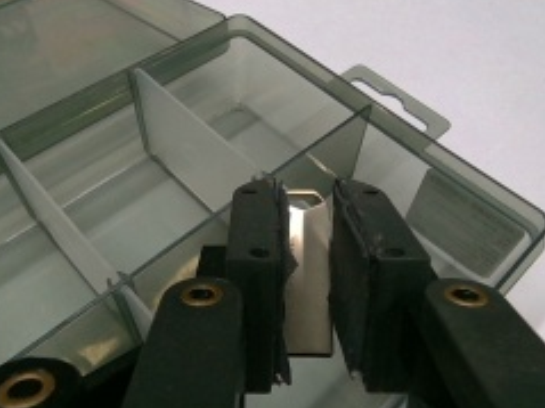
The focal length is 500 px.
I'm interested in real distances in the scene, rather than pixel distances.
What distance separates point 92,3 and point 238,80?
100 millimetres

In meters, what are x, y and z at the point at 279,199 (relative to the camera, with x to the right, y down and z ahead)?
(0.001, -0.001, 0.104)

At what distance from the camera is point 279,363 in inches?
3.39

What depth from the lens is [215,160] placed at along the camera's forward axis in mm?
154

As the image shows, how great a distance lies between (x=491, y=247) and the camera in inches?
5.87

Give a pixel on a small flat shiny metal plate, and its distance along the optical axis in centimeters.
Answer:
[306,279], 9.5 centimeters

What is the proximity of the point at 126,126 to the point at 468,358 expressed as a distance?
0.15 m

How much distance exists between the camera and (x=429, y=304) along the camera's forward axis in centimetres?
7.2

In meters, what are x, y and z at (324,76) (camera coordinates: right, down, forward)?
(0.018, -0.044, 0.172)

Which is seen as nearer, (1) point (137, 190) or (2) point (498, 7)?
(1) point (137, 190)

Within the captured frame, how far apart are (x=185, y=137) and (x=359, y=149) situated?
0.06m

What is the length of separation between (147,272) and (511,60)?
21.6 cm

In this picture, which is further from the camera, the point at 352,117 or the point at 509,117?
the point at 509,117

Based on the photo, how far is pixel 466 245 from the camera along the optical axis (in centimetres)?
15.8

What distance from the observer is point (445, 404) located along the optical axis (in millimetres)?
69

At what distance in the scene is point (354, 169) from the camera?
180mm

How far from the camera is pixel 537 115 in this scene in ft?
0.74
